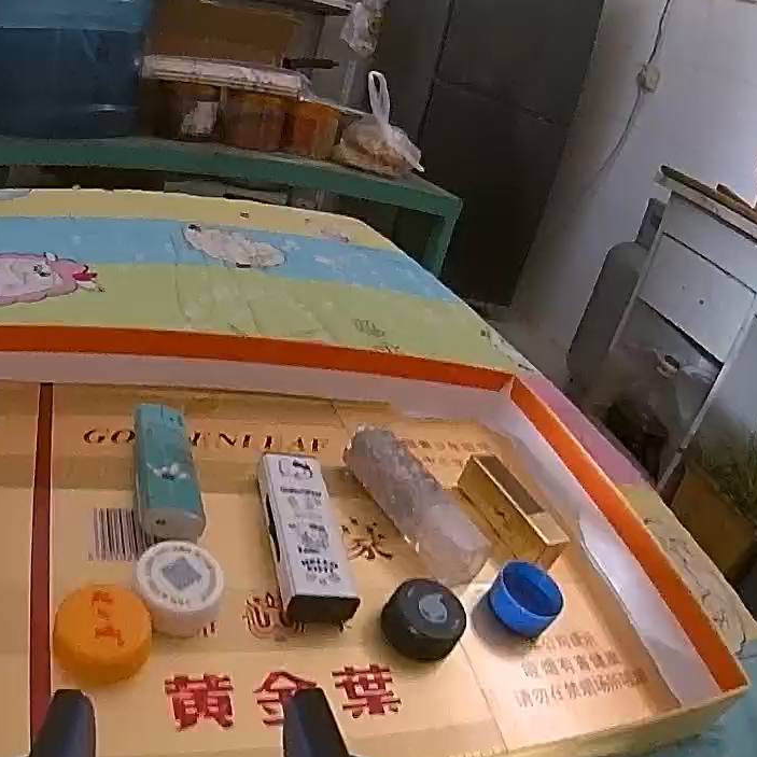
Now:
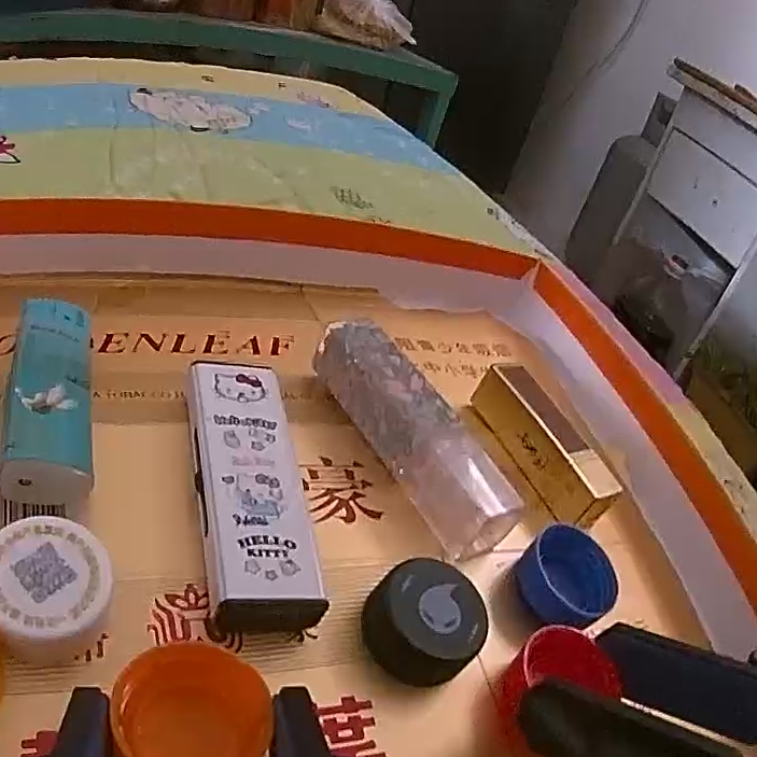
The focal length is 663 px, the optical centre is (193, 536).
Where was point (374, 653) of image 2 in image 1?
[390, 639]
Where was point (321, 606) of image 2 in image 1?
[355, 604]
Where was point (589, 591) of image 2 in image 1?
[541, 603]
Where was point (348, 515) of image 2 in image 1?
[370, 555]
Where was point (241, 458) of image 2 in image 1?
[299, 513]
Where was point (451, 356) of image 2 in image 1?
[444, 452]
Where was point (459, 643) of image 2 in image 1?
[446, 629]
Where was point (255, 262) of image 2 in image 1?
[298, 382]
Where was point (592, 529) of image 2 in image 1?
[549, 568]
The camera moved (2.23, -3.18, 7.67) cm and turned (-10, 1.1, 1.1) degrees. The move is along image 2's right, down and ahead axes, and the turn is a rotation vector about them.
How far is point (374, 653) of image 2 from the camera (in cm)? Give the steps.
Match in image 1: (390, 639)
Lens distortion: too large to triangulate
Depth ~ 14.9 cm
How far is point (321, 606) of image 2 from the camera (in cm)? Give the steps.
Match in image 1: (355, 604)
Lens distortion: small
Corrected for the turn = (355, 604) rotated by (10, -1.1, -1.1) degrees = (341, 485)
Parallax in y = 485 - 606 = -121 px
Pixels from centre = 485 - 536 = -51 px
Depth = (focal length * move down - pixels from centre * move ahead) / parallax = (663 * (-3.18) - (-51) * 7.67) / (-121) = (-2108.34 - (-391.17)) / (-121) = -1717.17 / (-121) = 14.2 cm
